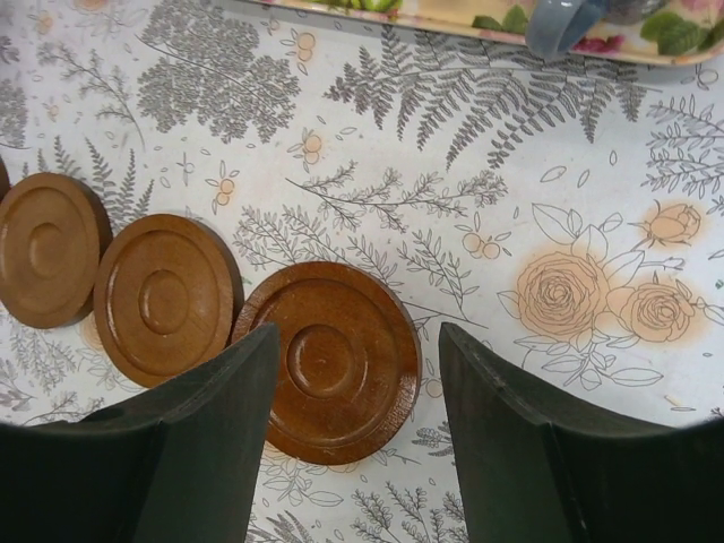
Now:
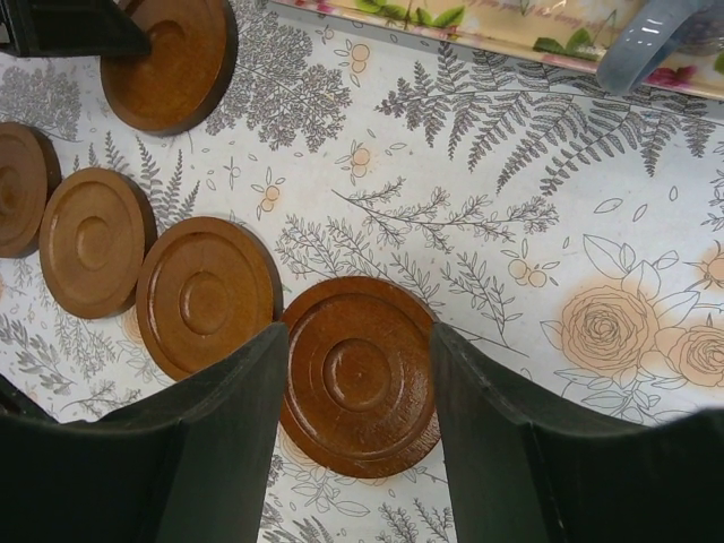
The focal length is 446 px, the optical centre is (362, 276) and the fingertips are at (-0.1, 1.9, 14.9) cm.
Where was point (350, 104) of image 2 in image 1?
[299, 92]
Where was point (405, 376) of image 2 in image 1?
[369, 358]
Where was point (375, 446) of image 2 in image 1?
[342, 431]
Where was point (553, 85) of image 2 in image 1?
[493, 61]
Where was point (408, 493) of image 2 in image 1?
[380, 477]
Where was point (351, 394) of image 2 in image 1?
[316, 381]
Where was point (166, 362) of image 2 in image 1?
[129, 366]
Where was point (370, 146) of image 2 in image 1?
[321, 132]
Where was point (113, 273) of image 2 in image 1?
[69, 279]
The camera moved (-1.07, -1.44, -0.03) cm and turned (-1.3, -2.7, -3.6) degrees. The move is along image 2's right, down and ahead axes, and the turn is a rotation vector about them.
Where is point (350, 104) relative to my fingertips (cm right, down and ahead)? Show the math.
In image 1: (299, 92)
Lens distortion: small
Corrected for the turn = (299, 92) rotated by (1.3, 2.7, 3.6) degrees = (332, 78)
Parallax in y = 78 - 104 = -26 px
Pixels from centre = 78 - 276 = -198 px
Depth = (focal length * move down - pixels from centre * move ahead) / parallax = (446 * (-1.44) - (-198) * (-0.03)) / (-26) = (-642.24 - 5.94) / (-26) = -648.18 / (-26) = 24.9 cm
Right of the camera = (x - centre x) * depth / focal length = (350 - 362) * 24.9 / 446 = -0.7 cm
Down from the camera = (y - centre y) * depth / focal length = (104 - 276) * 24.9 / 446 = -9.6 cm
Offset = (right, down, depth) - fingertips = (-0.7, -9.6, 24.9) - (-0.1, 1.9, 14.9) = (-0.6, -11.5, 10.0) cm
Between the fingers? no
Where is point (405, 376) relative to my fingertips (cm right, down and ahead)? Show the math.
In image 1: (369, 358)
Lens distortion: small
Corrected for the turn = (369, 358) rotated by (1.3, 2.7, 3.6) degrees = (385, 349)
Parallax in y = 349 - 376 = -27 px
Pixels from centre = 349 - 276 = 73 px
Depth = (focal length * move down - pixels from centre * move ahead) / parallax = (446 * (-1.44) - 73 * (-0.03)) / (-27) = (-642.24 - (-2.19)) / (-27) = -640.05 / (-27) = 23.7 cm
Right of the camera = (x - centre x) * depth / focal length = (405 - 362) * 23.7 / 446 = 2.3 cm
Down from the camera = (y - centre y) * depth / focal length = (376 - 276) * 23.7 / 446 = 5.3 cm
Offset = (right, down, depth) - fingertips = (2.3, 5.3, 23.7) - (-0.1, 1.9, 14.9) = (2.4, 3.4, 8.8) cm
Between the fingers? no
